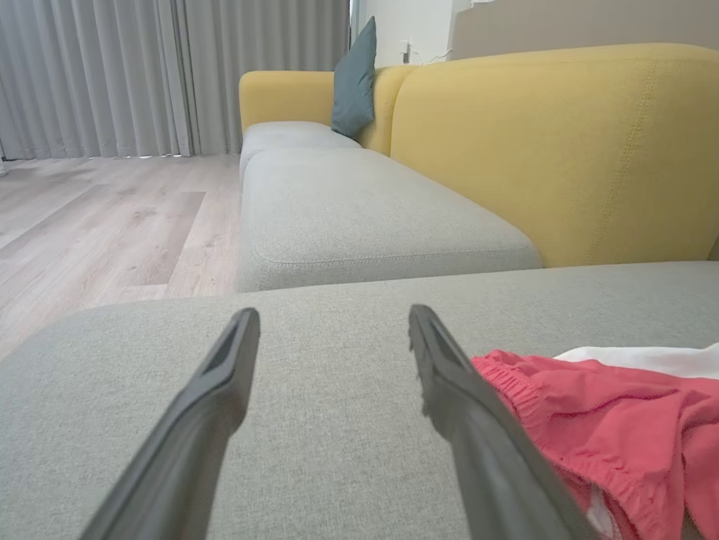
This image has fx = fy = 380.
Which has the larger depth value, the point at x=390, y=104 or the point at x=35, y=423? -> point at x=390, y=104
Which has the larger depth value, the point at x=460, y=104 or the point at x=508, y=173? -> point at x=460, y=104
Which has the larger depth value, the point at x=382, y=437 or the point at x=21, y=42? -> point at x=21, y=42
Where along the depth axis is the point at x=52, y=74, counting from the camera? [meters] Round it. -> 2.94
Can you estimate how far the point at x=382, y=437 is from the point at x=35, y=423? [meters] Round it. -> 0.26
